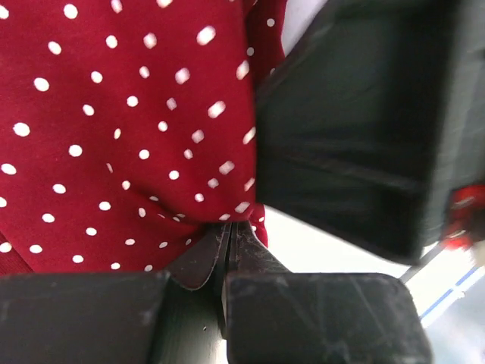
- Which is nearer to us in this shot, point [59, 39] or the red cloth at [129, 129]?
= point [59, 39]
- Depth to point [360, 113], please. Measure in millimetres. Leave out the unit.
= 78
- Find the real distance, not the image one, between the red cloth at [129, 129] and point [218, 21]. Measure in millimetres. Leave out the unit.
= 53
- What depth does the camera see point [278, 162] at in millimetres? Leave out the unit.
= 100
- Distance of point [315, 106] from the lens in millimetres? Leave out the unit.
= 83
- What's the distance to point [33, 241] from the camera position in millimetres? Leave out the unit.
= 124
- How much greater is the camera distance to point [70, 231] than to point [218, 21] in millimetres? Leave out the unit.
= 31
